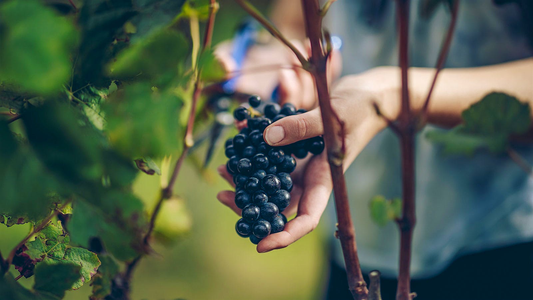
lens-to-green vine leaf at pixel (x=61, y=252) distance: 0.391 m
spatial distance the sunlit leaf at pixel (x=485, y=125) to the green vine leaf at pixel (x=61, y=252): 0.454 m
distance from camera to the grape bunch at pixel (x=264, y=169): 0.441 m
